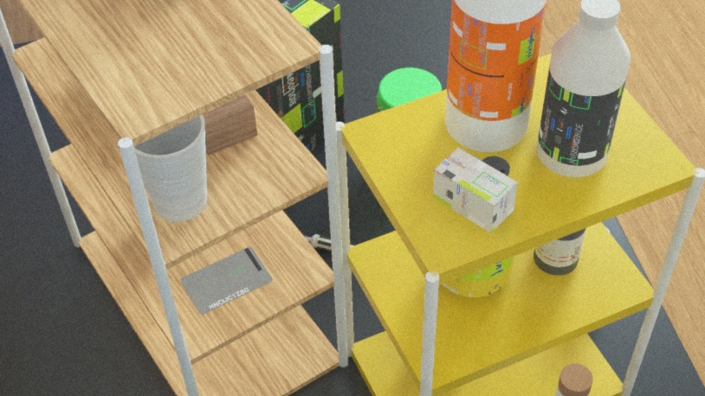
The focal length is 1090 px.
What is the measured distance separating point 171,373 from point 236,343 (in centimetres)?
8.4

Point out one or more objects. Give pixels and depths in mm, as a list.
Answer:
- box [475,189]: 894 mm
- card [225,280]: 1157 mm
- bottle [584,91]: 872 mm
- cup [176,171]: 938 mm

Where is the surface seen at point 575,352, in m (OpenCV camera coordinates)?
(0.261, 0.181, 1.271)

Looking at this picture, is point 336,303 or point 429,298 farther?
point 336,303

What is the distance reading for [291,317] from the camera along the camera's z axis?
52.03 inches

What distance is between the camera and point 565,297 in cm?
109.5

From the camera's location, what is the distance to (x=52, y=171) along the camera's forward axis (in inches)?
51.05

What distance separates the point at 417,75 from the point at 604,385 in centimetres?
45.2

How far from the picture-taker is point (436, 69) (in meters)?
1.609

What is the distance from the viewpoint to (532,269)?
1119 mm

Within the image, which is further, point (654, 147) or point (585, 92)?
point (654, 147)

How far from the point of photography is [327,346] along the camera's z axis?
1.294 meters

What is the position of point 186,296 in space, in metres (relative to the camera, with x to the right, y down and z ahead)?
(-0.175, 0.104, 1.146)

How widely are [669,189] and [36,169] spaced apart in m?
0.901

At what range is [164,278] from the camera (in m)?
0.974

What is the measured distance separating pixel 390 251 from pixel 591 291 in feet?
0.690

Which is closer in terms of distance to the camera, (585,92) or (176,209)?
(585,92)

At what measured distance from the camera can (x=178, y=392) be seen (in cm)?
125.9
